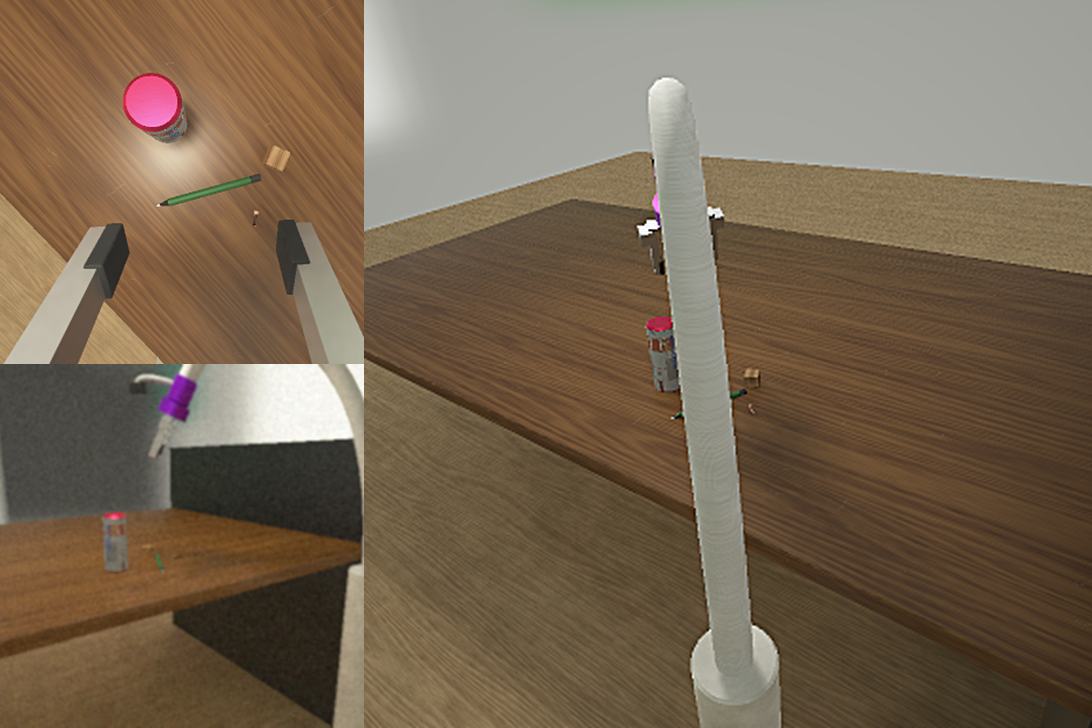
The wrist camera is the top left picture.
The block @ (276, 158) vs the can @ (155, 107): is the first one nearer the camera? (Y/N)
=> N.
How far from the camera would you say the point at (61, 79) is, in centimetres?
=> 40.0 cm.
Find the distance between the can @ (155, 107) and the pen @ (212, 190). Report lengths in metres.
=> 0.161 m.
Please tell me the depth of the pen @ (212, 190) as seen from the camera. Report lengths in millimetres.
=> 384 mm.
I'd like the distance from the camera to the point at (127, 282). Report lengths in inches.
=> 16.1 in.
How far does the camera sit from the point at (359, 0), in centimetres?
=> 36.7 cm.
